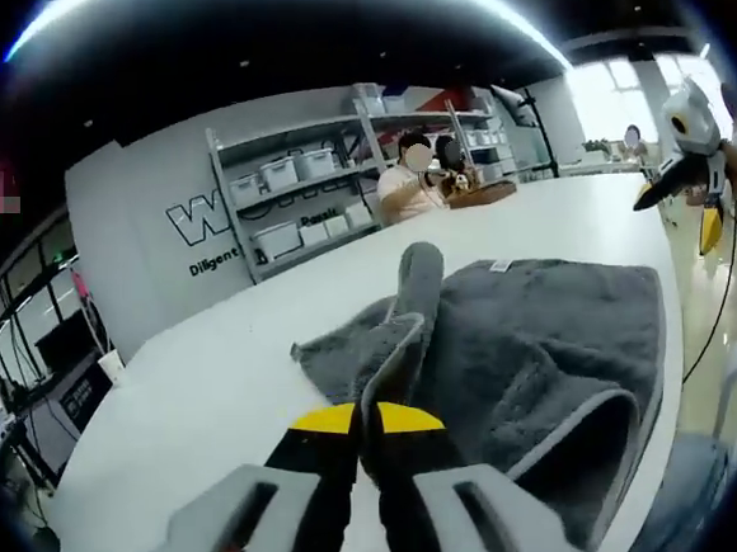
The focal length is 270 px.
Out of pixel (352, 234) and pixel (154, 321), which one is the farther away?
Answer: pixel (352, 234)
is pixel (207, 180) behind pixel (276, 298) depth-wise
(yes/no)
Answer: yes
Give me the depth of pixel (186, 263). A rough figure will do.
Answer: ~7ft
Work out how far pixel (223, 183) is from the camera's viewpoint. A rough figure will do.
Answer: ~6ft
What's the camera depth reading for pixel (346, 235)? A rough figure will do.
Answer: ~8ft
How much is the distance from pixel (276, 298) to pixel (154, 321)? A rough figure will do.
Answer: ~7ft
